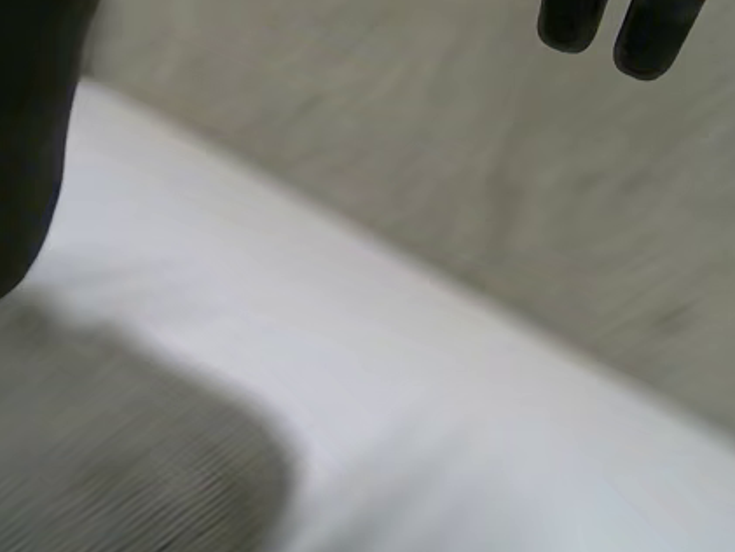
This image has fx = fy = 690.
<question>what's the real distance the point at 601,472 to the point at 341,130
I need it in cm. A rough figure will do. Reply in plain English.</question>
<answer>Roughly 42 centimetres in a straight line.</answer>
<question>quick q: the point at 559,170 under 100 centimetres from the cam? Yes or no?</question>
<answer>Yes.</answer>
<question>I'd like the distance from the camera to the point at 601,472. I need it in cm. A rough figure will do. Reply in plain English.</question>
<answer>Depth: 49 centimetres.</answer>
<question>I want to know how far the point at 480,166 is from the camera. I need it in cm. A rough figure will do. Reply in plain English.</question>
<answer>The camera is 66 centimetres from the point at 480,166.</answer>
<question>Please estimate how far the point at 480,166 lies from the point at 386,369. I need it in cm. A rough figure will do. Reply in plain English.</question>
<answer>roughly 26 centimetres</answer>
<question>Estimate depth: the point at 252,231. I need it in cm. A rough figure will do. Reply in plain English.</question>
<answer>It's about 62 centimetres away.</answer>
